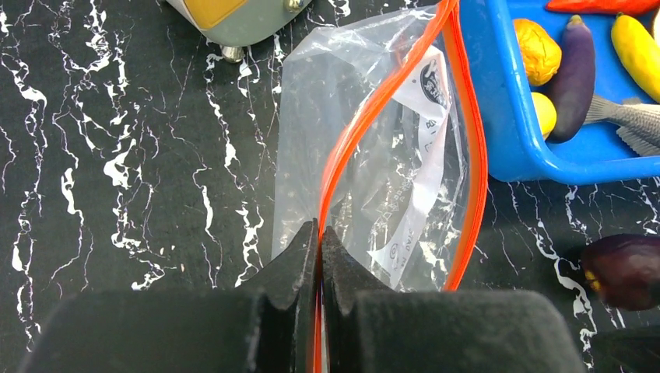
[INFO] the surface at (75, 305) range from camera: 32 millimetres.
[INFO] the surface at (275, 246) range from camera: 354 millimetres.
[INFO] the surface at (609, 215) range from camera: 398 millimetres.
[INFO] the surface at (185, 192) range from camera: 370 millimetres.
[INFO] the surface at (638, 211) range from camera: 402 millimetres.
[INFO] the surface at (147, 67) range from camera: 402 millimetres.
